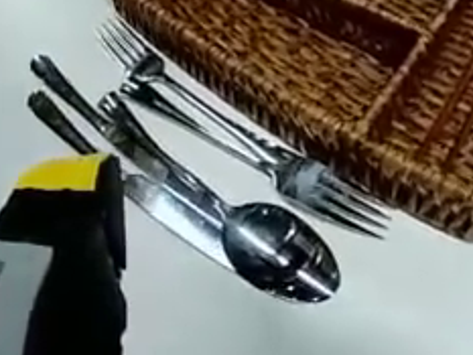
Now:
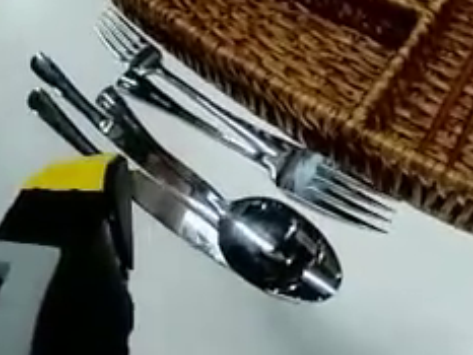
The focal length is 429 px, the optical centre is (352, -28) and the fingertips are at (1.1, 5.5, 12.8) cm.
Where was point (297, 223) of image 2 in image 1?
[297, 228]
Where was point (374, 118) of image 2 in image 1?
[373, 131]
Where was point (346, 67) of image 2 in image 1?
[345, 82]
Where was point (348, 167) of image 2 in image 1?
[347, 176]
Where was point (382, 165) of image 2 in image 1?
[381, 174]
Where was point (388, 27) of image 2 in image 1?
[388, 45]
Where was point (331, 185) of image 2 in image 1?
[331, 193]
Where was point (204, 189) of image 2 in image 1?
[206, 195]
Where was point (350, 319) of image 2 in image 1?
[345, 322]
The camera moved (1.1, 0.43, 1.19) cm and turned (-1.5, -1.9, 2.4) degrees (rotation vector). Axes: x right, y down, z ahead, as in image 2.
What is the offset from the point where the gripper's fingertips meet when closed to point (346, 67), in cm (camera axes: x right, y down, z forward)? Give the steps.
Same point in image 1: (345, 82)
Lens distortion: small
With the camera's turn undone = (345, 82) rotated by (1.5, 1.9, -2.4) degrees = (364, 70)
Parallax in x = 364 − 346 = 18 px
Pixels from centre = 364 − 352 = 12 px
Depth = (focal length × move right − pixels from centre × move ahead) / parallax = (429 × 1.1 − 12 × 1.19) / 18 = (471.9 − 14.28) / 18 = 457.62 / 18 = 25.4 cm
Right of the camera = (x − centre x) × depth / focal length = (346 − 352) × 25.4 / 429 = -0.4 cm
Down from the camera = (y − centre y) × depth / focal length = (67 − (-28)) × 25.4 / 429 = 5.6 cm
Offset = (right, down, depth) − fingertips = (-0.4, 5.6, 25.4) − (1.1, 5.5, 12.8) = (-1.5, 0.1, 12.6) cm
Would the fingertips close on that exact spot? no
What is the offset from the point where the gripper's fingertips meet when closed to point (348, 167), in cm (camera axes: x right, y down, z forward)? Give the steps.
Same point in image 1: (347, 176)
Lens distortion: noticeable, but triangulation still works here
With the camera's turn undone = (347, 176) rotated by (1.5, 1.9, -2.4) degrees = (369, 162)
Parallax in x = 369 − 348 = 21 px
Pixels from centre = 369 − 352 = 17 px
Depth = (focal length × move right − pixels from centre × move ahead) / parallax = (429 × 1.1 − 17 × 1.19) / 21 = (471.9 − 20.23) / 21 = 451.67 / 21 = 21.5 cm
Right of the camera ≈ -0.2 cm
Down from the camera ≈ 10.5 cm
Offset = (right, down, depth) − fingertips = (-0.2, 10.5, 21.5) − (1.1, 5.5, 12.8) = (-1.3, 5.0, 8.7) cm
Would the fingertips close on that exact spot? no
